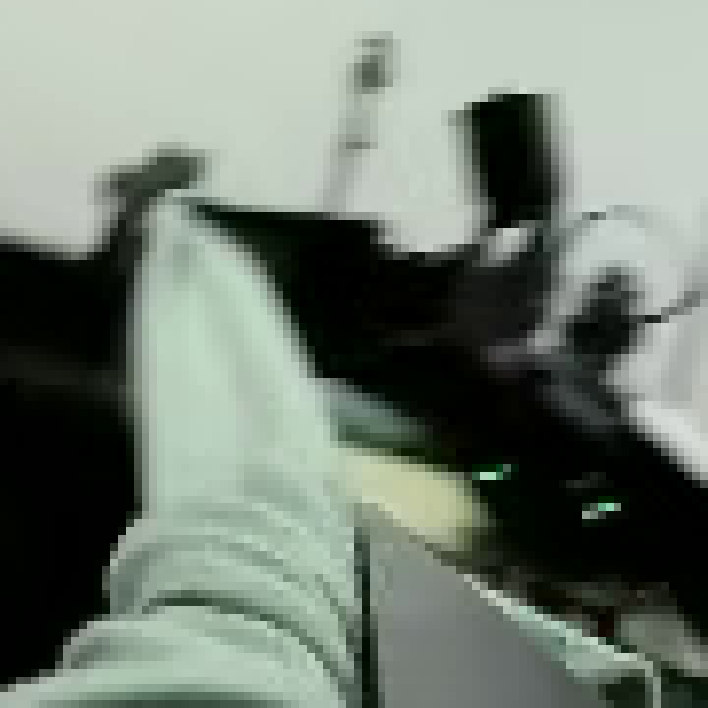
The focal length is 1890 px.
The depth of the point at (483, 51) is 4368mm.
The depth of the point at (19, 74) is 4240mm.
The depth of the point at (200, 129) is 4312mm.
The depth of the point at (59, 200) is 4300mm.
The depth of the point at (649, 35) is 4415mm.
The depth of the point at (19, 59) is 4236mm.
